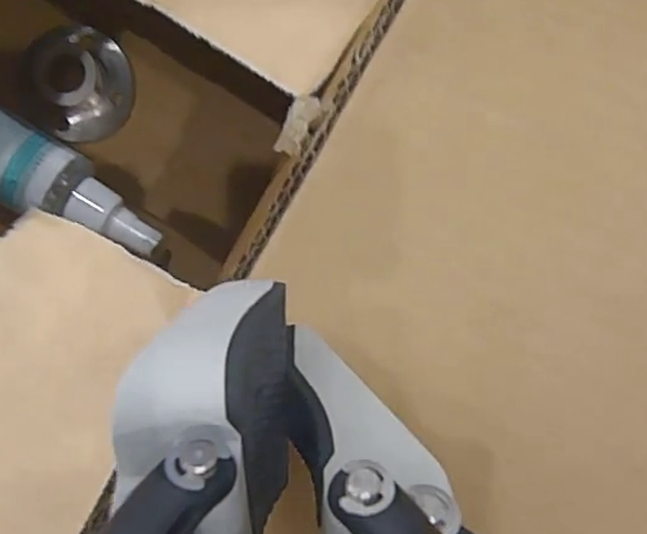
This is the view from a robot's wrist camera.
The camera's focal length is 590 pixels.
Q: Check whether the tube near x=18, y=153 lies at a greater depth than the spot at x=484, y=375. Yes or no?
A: yes
